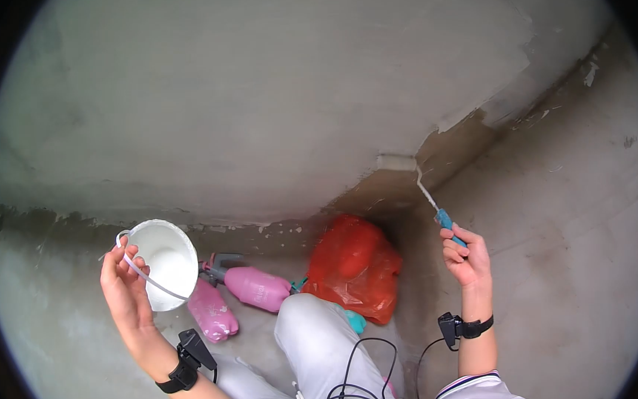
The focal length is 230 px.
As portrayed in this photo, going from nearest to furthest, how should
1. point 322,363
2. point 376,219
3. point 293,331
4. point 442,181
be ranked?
point 322,363
point 293,331
point 442,181
point 376,219

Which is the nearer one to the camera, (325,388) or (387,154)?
(325,388)

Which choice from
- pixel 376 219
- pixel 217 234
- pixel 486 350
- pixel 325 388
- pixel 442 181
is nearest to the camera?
pixel 486 350

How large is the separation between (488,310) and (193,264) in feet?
1.87

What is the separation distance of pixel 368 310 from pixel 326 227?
37.5cm

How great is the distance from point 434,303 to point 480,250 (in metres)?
0.49

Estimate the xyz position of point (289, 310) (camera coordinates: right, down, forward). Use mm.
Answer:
(-77, 287, 535)

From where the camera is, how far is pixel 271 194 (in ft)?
2.24

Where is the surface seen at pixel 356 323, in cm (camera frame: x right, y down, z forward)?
(12.2, 41.4, 67.1)

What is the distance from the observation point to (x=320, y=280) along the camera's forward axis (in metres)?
0.79

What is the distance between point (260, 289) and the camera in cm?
65.1

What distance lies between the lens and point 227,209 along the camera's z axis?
0.72 metres

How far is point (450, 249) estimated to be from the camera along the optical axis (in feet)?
1.13

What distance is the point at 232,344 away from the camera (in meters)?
0.65

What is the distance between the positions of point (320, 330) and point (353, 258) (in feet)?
1.20

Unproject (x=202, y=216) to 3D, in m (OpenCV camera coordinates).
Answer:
(-0.418, 0.057, 0.741)

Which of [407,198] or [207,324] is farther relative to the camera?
[407,198]

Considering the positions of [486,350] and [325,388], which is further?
[325,388]

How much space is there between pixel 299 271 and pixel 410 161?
0.59m

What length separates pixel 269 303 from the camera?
0.66m

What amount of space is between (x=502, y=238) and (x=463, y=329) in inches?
11.86

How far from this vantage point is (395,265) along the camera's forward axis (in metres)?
0.81

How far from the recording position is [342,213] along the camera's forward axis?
2.799 ft
